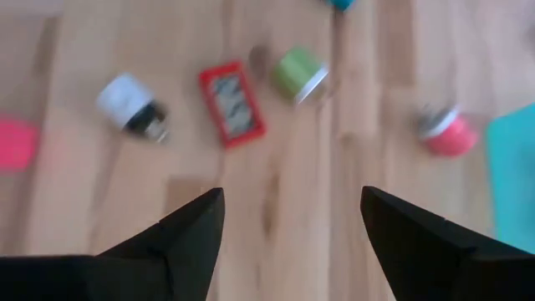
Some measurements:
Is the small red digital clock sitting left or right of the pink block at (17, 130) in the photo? right
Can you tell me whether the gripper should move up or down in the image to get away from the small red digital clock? down
